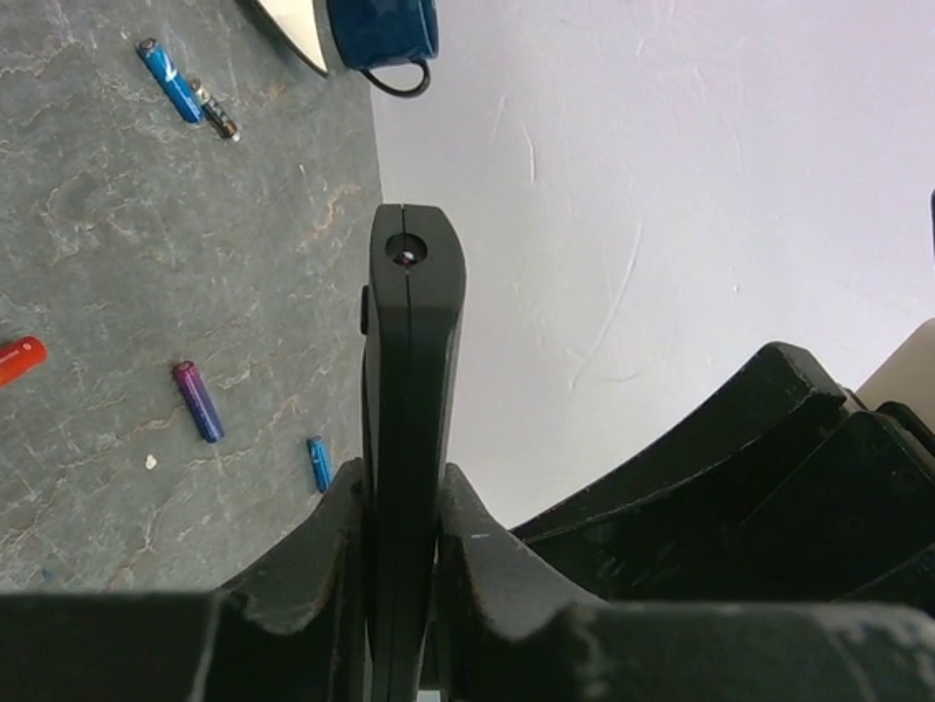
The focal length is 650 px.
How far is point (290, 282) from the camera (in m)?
0.450
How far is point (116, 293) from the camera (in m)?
0.273
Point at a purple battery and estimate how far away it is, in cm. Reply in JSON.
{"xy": [186, 373], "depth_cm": 30.6}
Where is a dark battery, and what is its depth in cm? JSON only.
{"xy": [215, 115], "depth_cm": 35.3}
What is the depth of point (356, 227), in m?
0.611
